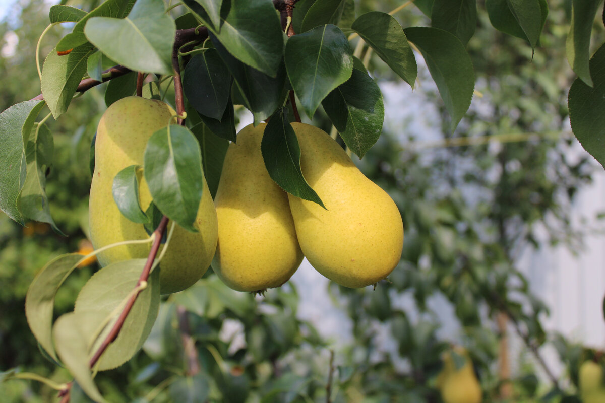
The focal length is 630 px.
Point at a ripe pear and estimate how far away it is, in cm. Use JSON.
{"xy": [106, 214], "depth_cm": 35.2}
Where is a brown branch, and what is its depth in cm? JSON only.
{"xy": [123, 70], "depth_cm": 38.9}
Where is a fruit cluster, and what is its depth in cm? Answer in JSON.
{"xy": [251, 210], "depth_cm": 39.2}
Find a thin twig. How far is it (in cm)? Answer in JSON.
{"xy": [133, 297], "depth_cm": 29.2}
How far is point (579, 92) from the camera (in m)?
0.403
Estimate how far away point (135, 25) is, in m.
0.295
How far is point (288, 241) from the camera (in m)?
0.399
